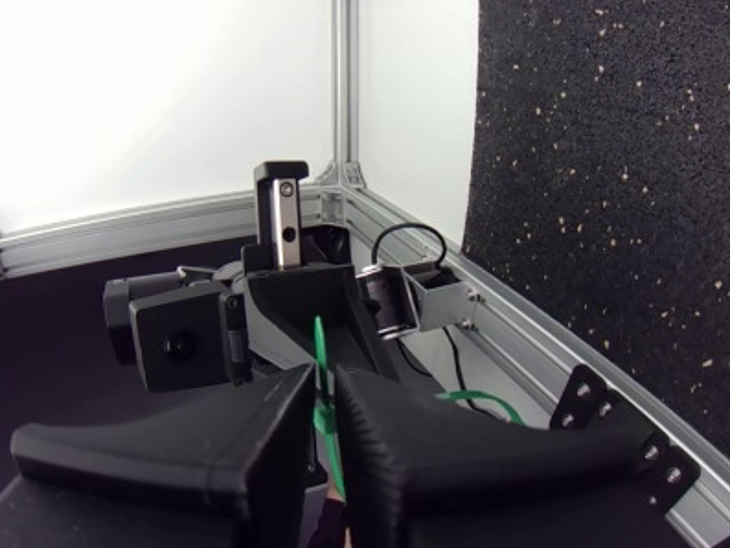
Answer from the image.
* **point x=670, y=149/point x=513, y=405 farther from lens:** point x=513, y=405
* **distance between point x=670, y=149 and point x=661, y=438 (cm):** 22
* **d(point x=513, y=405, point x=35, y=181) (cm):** 84
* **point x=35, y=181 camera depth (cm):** 56
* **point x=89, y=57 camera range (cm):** 52
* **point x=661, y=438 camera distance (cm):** 25
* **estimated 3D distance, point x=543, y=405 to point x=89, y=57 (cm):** 83
